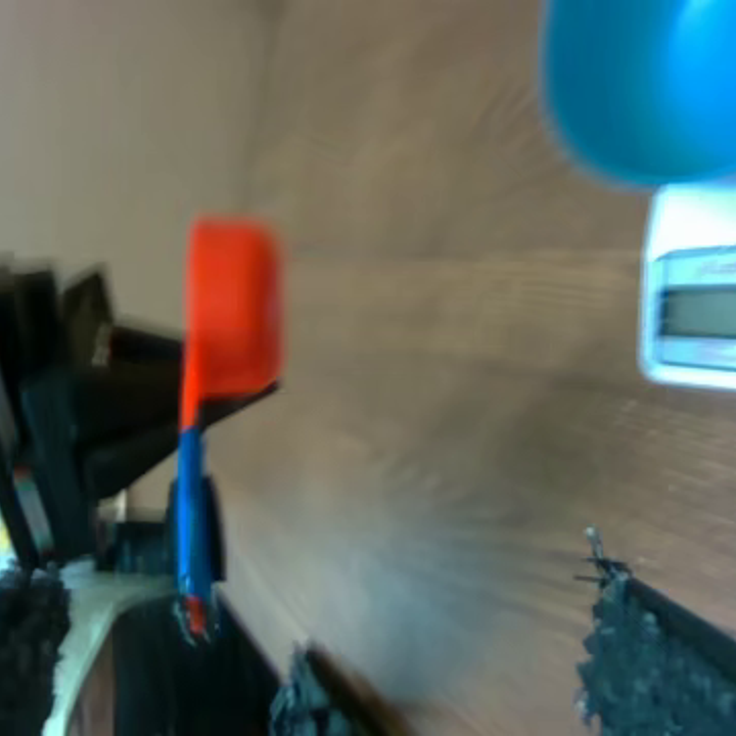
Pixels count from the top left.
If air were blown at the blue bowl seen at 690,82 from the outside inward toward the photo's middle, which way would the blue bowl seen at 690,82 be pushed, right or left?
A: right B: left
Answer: B
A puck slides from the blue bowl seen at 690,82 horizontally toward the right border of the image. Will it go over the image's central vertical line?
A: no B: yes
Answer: A
